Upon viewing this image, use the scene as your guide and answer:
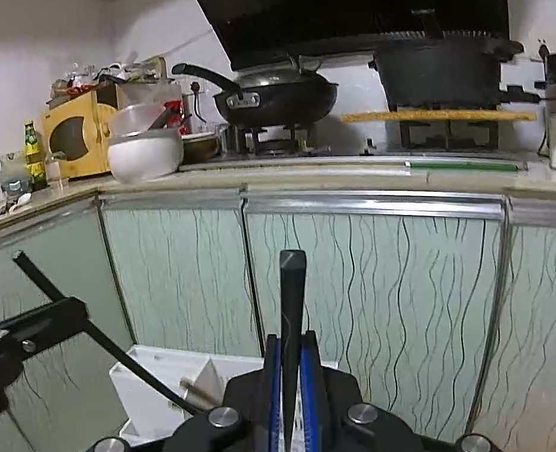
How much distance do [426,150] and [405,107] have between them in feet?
0.367

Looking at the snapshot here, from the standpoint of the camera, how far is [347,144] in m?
1.123

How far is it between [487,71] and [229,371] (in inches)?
28.50

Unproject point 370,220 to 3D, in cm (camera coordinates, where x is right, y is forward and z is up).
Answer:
(14.5, 55.9, 1.1)

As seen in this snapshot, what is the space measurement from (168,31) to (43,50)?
20.95 inches

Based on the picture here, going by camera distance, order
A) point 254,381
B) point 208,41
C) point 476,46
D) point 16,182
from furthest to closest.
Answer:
point 208,41 → point 16,182 → point 476,46 → point 254,381

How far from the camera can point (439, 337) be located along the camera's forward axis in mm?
551

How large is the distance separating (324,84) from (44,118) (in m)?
1.069

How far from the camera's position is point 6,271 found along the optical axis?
641mm

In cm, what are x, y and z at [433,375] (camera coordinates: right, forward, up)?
(28.0, 57.3, -26.4)

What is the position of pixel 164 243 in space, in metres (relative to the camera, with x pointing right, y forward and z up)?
(-0.253, 0.790, -0.037)

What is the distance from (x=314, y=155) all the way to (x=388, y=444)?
2.296ft

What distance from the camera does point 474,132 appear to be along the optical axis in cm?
71.9

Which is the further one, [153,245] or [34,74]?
[34,74]

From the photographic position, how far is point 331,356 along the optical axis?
0.667 m

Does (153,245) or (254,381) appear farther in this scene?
(153,245)

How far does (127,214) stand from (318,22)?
755 millimetres

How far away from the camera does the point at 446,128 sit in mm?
686

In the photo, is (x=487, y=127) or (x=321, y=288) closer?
(x=321, y=288)

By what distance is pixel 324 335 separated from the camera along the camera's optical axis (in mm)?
663

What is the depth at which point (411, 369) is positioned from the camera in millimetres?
593

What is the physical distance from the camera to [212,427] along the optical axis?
7.2cm

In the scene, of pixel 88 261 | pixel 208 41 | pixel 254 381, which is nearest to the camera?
pixel 254 381
